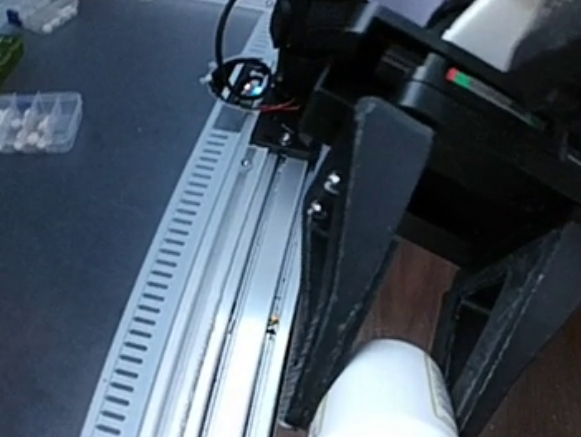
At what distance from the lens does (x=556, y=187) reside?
0.129m

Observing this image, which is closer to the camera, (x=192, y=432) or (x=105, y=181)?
(x=192, y=432)

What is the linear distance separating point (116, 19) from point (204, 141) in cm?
26.1

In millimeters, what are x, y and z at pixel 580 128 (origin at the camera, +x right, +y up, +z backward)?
(55, 18, -97)

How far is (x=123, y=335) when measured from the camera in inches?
16.01

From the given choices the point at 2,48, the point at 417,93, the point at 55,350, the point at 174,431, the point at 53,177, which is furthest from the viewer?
the point at 2,48

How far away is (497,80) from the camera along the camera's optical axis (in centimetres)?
13.5

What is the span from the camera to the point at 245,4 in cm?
71.8

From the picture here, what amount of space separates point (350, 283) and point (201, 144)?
1.426 feet

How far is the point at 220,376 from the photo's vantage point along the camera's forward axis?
1.291 ft

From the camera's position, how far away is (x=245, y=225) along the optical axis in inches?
18.99

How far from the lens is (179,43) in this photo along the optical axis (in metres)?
0.642

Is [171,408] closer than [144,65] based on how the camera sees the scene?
Yes

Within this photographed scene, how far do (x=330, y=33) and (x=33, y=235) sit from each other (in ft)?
1.039

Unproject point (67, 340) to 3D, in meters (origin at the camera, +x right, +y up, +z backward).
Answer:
(-0.172, -0.090, -0.399)

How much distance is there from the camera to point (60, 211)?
474 millimetres

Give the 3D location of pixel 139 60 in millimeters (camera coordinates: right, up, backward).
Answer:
(-177, 180, -618)

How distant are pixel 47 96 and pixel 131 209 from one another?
6.64 inches

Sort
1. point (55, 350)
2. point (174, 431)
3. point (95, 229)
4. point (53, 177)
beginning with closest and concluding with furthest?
point (174, 431) → point (55, 350) → point (95, 229) → point (53, 177)

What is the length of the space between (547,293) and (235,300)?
33.0 cm

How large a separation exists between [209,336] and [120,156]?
208mm

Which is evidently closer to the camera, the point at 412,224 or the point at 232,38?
the point at 412,224

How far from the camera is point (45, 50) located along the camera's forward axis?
0.618 metres
